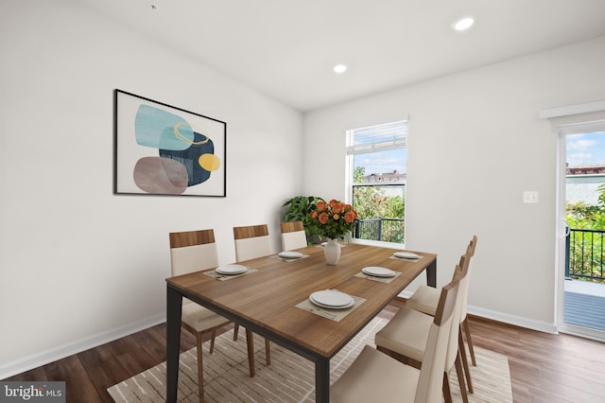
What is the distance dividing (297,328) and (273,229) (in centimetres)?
295

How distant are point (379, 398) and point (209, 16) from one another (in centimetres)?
278

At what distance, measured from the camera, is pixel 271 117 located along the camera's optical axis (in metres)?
3.77

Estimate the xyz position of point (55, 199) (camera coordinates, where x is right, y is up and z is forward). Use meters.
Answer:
(-1.86, 0.02, 1.91)

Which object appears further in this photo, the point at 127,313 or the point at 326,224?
the point at 127,313

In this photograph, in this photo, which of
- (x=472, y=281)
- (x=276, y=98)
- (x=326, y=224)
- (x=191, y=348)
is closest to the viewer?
(x=326, y=224)

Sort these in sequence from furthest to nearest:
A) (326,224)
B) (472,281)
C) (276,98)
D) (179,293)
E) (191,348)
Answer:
(276,98)
(472,281)
(191,348)
(326,224)
(179,293)

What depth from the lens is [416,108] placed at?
323 centimetres

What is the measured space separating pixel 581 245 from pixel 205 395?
359 cm

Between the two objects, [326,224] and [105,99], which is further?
[105,99]

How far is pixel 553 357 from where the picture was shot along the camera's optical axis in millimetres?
2031

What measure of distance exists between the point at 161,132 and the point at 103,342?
6.27 ft

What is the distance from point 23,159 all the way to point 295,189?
306cm

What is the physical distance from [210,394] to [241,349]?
51 centimetres

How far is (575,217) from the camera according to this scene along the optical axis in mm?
2504

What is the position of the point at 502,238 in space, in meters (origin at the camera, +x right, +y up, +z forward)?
(2.13, -0.40, 2.71)

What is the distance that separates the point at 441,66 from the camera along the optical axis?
2.83m

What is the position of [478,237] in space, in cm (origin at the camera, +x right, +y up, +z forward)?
(198, -41, 286)

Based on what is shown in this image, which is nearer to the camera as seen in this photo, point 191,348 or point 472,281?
point 191,348

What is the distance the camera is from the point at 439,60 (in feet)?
8.86

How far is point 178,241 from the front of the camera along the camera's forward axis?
181 cm

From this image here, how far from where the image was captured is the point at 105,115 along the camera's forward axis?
2.15 meters

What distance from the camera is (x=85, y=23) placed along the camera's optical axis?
2041mm
